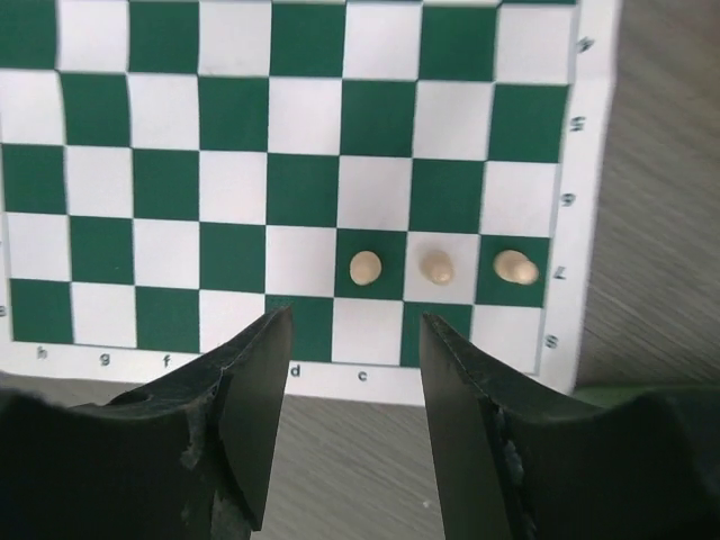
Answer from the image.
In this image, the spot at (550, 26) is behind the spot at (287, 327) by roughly 6 centimeters.
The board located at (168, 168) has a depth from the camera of 23 centimeters.
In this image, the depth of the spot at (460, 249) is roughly 23 centimeters.
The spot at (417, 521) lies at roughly 25 centimeters from the camera.
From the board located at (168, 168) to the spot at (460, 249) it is 16 centimeters.
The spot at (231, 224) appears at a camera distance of 23 centimeters.
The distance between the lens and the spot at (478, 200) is 22 centimeters.
